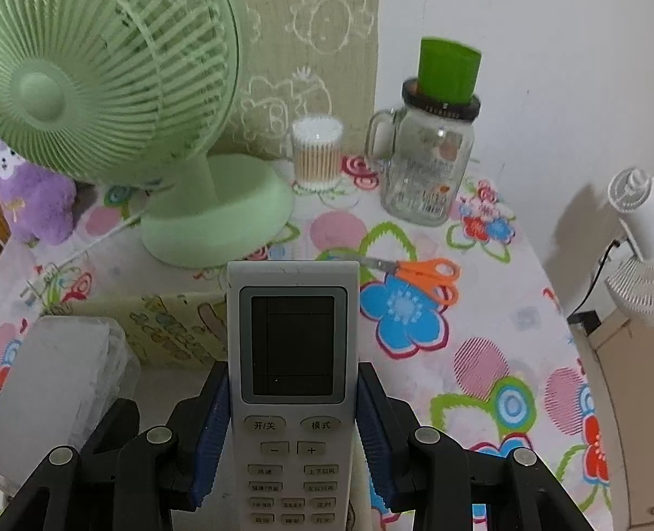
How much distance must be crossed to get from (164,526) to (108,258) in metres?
0.348

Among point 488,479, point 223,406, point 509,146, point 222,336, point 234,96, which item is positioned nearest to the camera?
point 488,479

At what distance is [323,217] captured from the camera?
0.354 metres

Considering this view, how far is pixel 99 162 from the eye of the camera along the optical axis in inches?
6.71

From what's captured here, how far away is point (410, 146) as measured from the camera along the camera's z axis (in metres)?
0.285

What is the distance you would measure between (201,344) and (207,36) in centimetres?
18.4

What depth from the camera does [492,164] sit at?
0.474 meters

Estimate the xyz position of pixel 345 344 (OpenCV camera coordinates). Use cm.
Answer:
(0.6, 2.6, 10.8)

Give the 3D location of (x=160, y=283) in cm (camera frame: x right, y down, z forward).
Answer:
(-16.0, 1.6, 29.7)

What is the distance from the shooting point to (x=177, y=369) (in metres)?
0.226

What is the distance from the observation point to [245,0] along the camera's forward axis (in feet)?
0.866

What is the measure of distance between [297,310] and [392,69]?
0.361 metres

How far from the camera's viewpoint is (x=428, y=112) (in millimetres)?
252

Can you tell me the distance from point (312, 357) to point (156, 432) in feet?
0.179

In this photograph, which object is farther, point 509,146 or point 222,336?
point 509,146

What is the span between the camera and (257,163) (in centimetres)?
37.6

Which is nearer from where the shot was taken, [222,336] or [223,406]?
[223,406]
